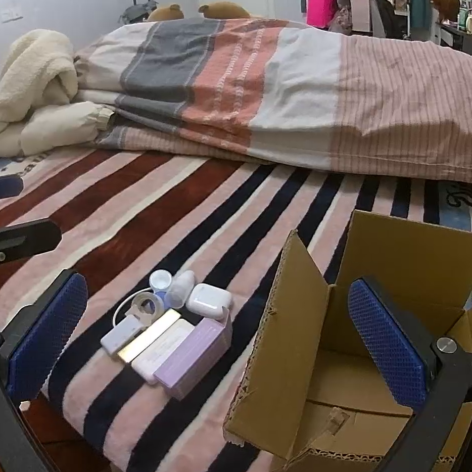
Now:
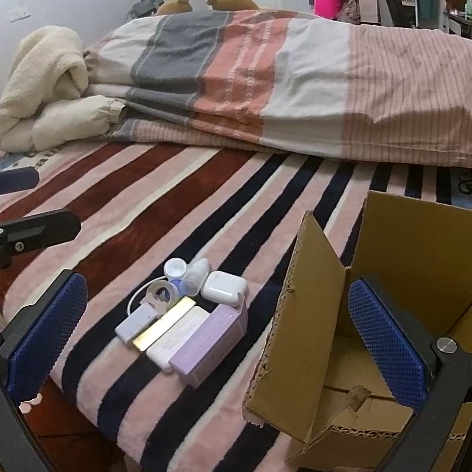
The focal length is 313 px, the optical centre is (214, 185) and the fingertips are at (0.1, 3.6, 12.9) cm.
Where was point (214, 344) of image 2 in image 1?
[198, 357]
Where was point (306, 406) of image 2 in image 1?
[287, 424]
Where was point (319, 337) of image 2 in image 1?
[302, 356]
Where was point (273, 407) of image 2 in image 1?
[253, 427]
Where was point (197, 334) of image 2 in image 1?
[181, 347]
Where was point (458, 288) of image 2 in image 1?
[443, 306]
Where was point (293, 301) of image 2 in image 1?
[275, 324]
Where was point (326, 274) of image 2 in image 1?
[310, 293]
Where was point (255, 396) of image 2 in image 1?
[235, 418]
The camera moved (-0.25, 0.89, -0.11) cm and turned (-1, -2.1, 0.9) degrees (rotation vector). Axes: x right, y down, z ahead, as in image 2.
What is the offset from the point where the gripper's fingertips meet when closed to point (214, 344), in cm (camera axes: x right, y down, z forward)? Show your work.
Match in image 1: (198, 357)
Lens distortion: too large to triangulate
Estimated depth ≈ 26.5 cm
Right of the camera ≈ 0.0 cm
Down from the camera ≈ 14.8 cm
From the fingertips = (right, down, depth) - fingertips = (0.0, 14.8, 26.5) - (0.1, 3.6, 12.9) = (-0.1, 11.2, 13.6) cm
Between the fingers? no
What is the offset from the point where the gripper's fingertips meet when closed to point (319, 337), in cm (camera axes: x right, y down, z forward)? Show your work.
Match in image 1: (302, 356)
Lens distortion: too large to triangulate
Estimated depth ≈ 17.4 cm
Right of the camera ≈ 6.7 cm
Down from the camera ≈ 9.6 cm
From the fingertips = (right, down, depth) - fingertips = (6.7, 9.6, 17.4) - (0.1, 3.6, 12.9) = (6.6, 6.0, 4.5) cm
Between the fingers? no
